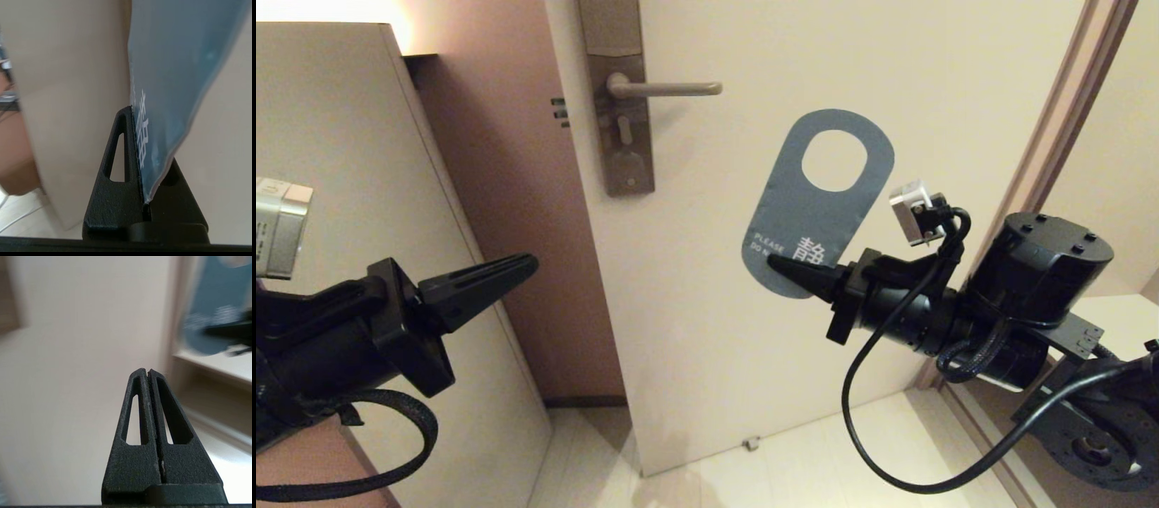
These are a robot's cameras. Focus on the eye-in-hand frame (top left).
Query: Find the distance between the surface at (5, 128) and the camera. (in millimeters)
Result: 883 mm
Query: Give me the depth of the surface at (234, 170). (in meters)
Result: 0.411 m
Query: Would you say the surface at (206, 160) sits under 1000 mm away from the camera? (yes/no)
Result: yes
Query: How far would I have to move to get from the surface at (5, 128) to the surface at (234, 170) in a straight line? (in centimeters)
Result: 83.5 cm
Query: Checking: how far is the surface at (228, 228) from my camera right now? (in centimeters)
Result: 51.0 cm
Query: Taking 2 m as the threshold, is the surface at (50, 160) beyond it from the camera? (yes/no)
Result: no
